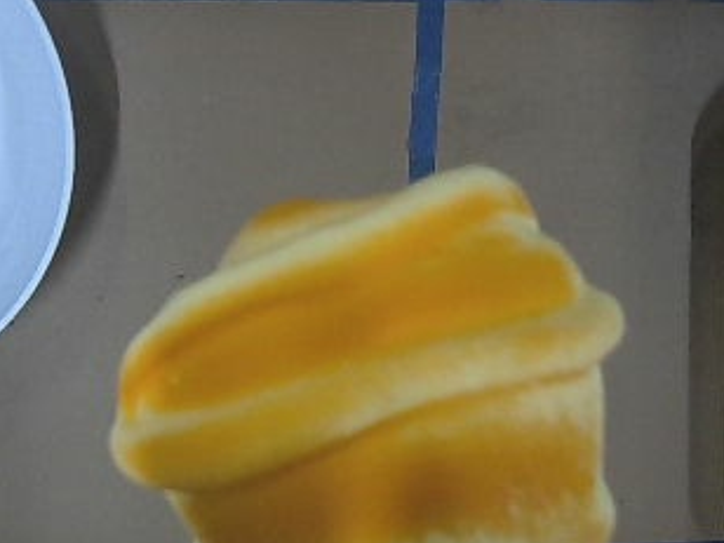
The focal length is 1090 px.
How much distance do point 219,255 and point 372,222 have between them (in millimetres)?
286

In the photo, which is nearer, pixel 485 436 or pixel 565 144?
pixel 485 436

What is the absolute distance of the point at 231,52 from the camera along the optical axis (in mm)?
398

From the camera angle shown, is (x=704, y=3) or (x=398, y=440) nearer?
(x=398, y=440)

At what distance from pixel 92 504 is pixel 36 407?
0.156 feet

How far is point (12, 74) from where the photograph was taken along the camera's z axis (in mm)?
380

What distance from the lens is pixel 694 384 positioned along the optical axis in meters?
0.459

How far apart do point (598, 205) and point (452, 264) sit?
30.9 centimetres

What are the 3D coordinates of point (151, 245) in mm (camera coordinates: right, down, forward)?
(-81, -10, 415)

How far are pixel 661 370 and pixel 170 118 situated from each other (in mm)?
225

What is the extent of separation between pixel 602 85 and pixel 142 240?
0.610 feet

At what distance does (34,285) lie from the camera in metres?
0.388

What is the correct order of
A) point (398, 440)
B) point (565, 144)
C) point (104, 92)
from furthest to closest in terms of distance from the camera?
point (565, 144)
point (104, 92)
point (398, 440)

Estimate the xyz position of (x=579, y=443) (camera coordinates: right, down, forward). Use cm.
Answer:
(2.6, 2.1, 13.3)

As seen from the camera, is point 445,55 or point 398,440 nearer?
point 398,440

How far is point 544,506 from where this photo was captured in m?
0.131

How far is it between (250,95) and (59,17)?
0.241 ft

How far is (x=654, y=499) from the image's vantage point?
18.60 inches

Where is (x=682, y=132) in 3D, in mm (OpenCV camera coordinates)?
(125, -54, 428)

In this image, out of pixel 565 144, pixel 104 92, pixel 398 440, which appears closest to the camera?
pixel 398 440

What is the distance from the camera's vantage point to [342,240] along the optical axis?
0.138 meters

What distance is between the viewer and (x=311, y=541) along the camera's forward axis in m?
0.128

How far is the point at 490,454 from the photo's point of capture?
0.130 m
